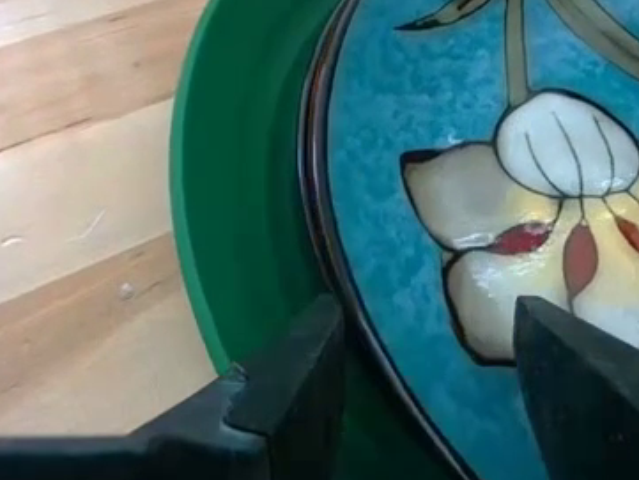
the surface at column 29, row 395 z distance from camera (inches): 5.6
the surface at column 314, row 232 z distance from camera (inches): 5.1
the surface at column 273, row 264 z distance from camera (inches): 5.3
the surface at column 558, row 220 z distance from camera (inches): 5.2
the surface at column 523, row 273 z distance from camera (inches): 5.0
